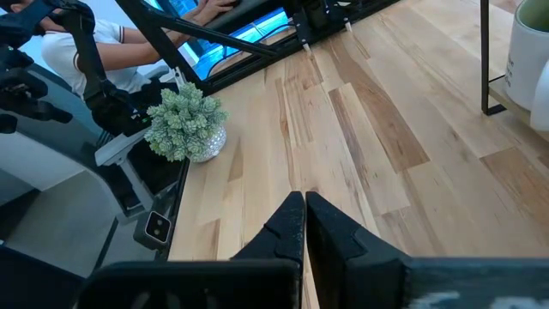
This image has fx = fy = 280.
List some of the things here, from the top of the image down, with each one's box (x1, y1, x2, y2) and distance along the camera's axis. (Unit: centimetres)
- black metal frame: [480, 0, 506, 116], 34.0 cm
- black metal frame: [117, 0, 399, 95], 62.8 cm
- small wooden shelf: [489, 76, 549, 141], 30.7 cm
- green potted plant: [145, 82, 228, 162], 46.0 cm

